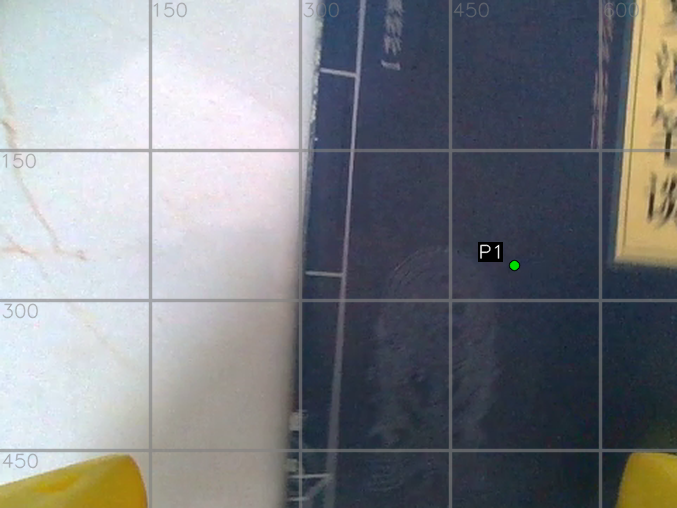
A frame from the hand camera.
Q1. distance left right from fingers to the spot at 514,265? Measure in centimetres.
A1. right by 3.6

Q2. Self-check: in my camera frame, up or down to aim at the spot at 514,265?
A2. up

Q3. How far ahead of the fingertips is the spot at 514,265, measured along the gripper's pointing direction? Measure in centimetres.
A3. 6.7

